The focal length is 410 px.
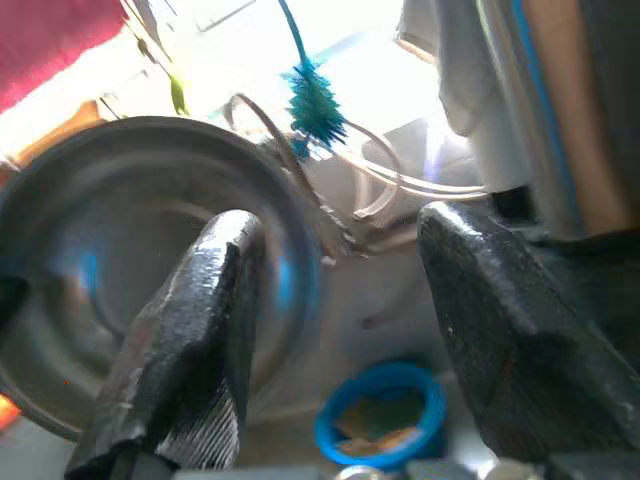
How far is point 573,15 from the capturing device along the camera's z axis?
0.229m

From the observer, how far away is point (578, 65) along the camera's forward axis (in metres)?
0.235

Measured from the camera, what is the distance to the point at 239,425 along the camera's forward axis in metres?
0.071

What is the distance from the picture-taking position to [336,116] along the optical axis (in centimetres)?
38.3

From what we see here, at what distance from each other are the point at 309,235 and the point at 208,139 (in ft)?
0.221

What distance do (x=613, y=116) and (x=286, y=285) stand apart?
0.222 metres

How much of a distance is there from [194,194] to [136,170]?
31 mm

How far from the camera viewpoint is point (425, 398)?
0.488 m

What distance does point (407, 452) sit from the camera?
0.425 m

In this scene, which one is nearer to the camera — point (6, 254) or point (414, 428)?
point (6, 254)

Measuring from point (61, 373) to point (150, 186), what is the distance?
4.08 inches

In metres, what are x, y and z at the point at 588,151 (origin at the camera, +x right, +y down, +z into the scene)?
(0.171, -0.048, 0.246)

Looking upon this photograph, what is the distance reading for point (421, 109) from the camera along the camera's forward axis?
51.7 centimetres

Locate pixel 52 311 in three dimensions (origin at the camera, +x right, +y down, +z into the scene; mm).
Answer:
(-134, 43, 199)

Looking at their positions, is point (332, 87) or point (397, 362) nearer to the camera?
point (332, 87)

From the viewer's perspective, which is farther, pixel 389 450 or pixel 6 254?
pixel 389 450

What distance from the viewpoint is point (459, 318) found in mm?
76

